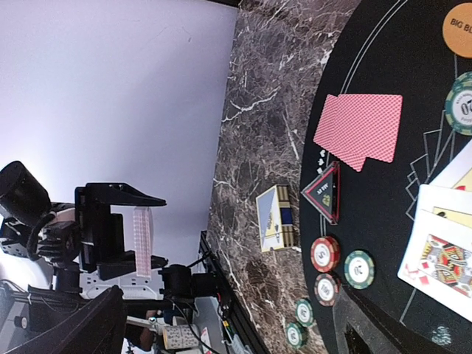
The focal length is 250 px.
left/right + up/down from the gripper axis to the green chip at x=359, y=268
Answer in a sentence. The alignment correction needed for the green chip at x=359, y=268 in gripper coordinates is 12.9 cm to the right and 8.9 cm down.
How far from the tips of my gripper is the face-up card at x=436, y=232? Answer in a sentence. The distance separating the face-up card at x=436, y=232 from the fingertips is 17.1 cm.
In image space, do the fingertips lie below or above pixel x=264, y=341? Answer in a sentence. In the shot, the fingertips are above pixel x=264, y=341.
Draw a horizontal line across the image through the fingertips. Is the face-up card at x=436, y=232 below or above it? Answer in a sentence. The face-up card at x=436, y=232 appears above the fingertips in the image.
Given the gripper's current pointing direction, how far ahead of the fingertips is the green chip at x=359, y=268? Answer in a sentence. The gripper's remaining advance to be level with the green chip at x=359, y=268 is 9.6 cm.
